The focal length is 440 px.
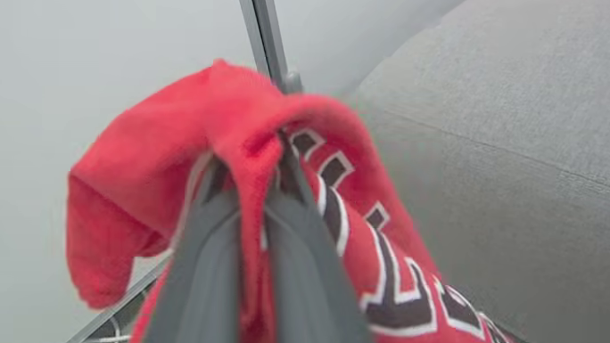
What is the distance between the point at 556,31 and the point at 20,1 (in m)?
0.620

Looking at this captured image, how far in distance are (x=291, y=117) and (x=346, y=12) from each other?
84.3cm

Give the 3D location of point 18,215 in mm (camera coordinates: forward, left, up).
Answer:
(533, 362, -57)

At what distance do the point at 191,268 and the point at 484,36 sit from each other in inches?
22.16

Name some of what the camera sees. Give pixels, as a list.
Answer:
- jersey (412, 326)

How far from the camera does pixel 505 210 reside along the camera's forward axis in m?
0.433

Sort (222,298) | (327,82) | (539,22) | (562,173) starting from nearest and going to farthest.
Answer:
(222,298), (562,173), (539,22), (327,82)

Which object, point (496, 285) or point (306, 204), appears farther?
point (496, 285)

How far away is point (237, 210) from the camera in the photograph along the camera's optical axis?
76 mm

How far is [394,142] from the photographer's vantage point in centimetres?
50.6

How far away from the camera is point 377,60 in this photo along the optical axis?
1004mm

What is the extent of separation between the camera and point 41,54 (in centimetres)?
48.2

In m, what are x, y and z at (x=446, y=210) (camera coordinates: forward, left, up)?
(0.484, -0.149, -0.040)

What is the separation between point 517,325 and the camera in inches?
19.67

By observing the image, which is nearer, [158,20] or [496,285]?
[496,285]

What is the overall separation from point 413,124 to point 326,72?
436 millimetres

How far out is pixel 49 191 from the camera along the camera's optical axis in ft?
1.813

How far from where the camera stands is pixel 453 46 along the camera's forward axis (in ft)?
1.803
